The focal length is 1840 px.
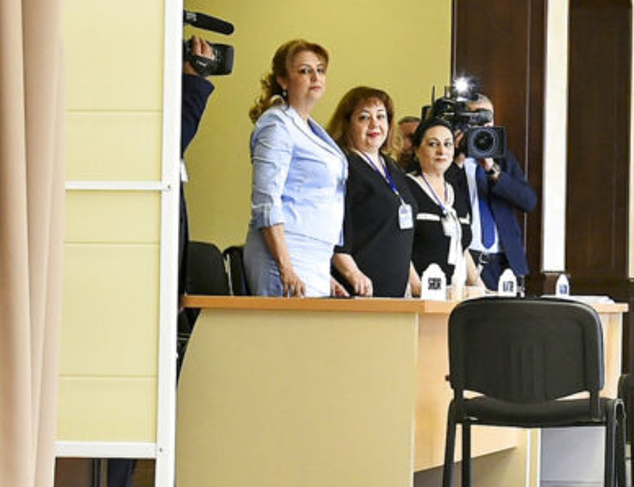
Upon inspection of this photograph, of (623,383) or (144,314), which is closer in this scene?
(144,314)

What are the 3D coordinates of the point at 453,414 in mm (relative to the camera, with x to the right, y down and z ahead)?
(423, 530, 5709)

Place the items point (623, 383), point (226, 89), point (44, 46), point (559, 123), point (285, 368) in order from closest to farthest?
point (44, 46) → point (285, 368) → point (623, 383) → point (559, 123) → point (226, 89)

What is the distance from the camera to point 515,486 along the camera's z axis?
6.87 metres

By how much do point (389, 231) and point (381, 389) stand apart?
1.25 m

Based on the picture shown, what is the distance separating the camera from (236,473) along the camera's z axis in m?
5.69

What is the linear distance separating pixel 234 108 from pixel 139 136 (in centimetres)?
1086

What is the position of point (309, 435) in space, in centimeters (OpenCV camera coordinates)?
(-2, 59, 565)

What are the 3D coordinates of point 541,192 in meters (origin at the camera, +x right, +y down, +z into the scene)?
(1.14, -0.26, 9.34)

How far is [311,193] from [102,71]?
2969 millimetres

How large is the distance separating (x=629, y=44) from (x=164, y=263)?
8310mm

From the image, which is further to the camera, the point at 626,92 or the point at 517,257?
the point at 626,92

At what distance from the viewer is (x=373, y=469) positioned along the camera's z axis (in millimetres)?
5596

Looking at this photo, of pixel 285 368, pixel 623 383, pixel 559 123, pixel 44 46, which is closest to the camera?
pixel 44 46

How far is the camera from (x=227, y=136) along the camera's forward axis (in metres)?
14.1

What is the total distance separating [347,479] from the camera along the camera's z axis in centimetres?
561

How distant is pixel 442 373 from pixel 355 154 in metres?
1.00

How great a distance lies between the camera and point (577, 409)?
18.7 ft

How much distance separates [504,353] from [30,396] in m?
3.18

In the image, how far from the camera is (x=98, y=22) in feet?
10.8

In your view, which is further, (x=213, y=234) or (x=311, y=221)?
(x=213, y=234)

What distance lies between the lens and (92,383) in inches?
130

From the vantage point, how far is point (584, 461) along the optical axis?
814 centimetres
